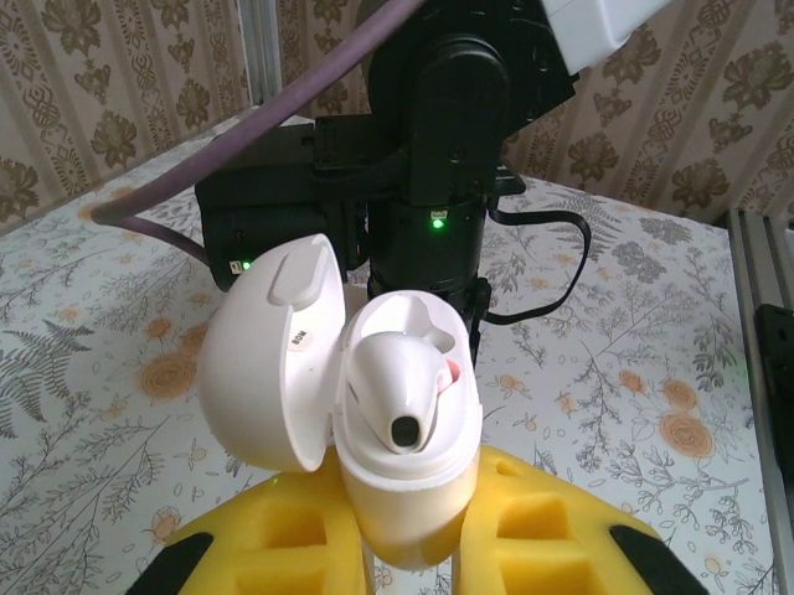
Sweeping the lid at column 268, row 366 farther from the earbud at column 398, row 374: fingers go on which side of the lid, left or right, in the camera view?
right
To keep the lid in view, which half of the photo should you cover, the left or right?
right
